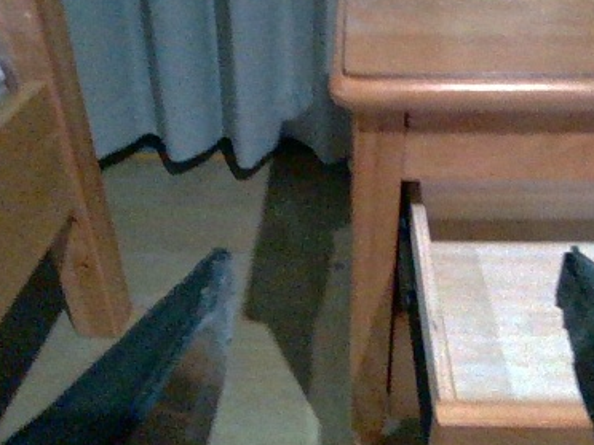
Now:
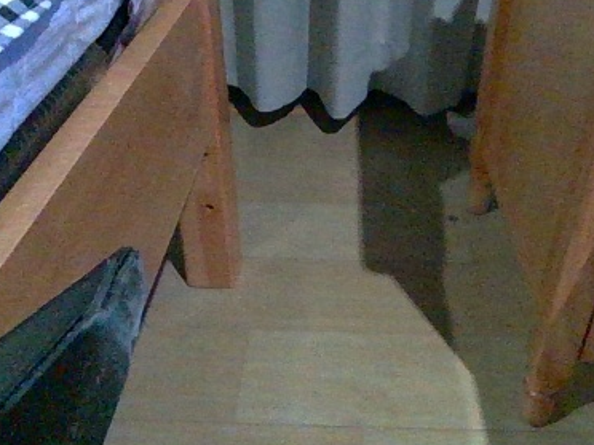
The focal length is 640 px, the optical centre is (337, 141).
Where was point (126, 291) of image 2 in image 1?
on the gripper
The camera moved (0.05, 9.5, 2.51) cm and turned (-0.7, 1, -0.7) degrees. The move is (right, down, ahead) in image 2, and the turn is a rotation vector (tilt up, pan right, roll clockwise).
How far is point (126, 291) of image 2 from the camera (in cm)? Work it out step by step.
In image 1: it moves with the camera, so can't triangulate
Estimated depth ≈ 9.6 cm
